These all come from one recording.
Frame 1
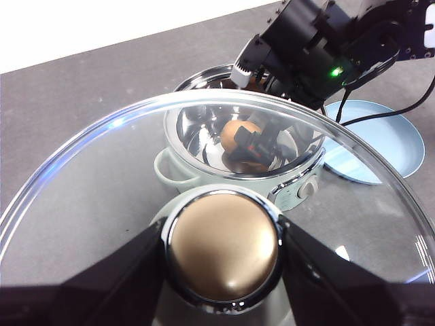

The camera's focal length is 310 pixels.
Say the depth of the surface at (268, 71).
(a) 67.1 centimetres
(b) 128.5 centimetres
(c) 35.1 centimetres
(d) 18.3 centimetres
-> (c) 35.1 centimetres
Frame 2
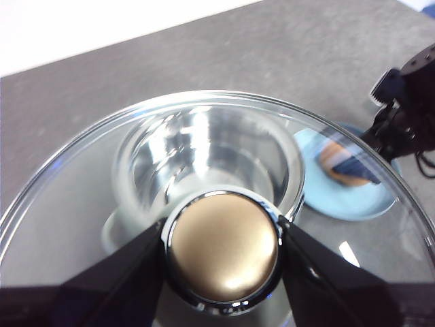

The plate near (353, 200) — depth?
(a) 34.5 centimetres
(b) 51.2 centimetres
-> (b) 51.2 centimetres
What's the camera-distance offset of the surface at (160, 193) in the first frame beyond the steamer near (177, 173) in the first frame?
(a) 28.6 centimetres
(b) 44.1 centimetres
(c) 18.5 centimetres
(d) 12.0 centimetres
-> (d) 12.0 centimetres
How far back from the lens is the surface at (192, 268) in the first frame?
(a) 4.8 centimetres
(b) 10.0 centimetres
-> (b) 10.0 centimetres
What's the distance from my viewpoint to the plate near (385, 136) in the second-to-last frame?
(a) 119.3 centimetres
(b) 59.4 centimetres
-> (b) 59.4 centimetres
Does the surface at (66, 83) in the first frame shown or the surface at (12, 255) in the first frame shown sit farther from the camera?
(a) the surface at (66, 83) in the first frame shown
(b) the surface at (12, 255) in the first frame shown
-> (a) the surface at (66, 83) in the first frame shown
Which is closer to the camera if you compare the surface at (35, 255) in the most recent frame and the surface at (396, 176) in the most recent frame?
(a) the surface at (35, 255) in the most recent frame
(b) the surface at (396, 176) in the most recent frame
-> (b) the surface at (396, 176) in the most recent frame
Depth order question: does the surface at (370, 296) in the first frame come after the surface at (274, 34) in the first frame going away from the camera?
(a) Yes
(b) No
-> (b) No
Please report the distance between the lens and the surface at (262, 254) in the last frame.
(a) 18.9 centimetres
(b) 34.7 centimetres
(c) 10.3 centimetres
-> (c) 10.3 centimetres
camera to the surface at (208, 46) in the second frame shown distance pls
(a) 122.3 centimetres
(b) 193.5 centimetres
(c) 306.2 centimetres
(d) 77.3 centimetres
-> (d) 77.3 centimetres
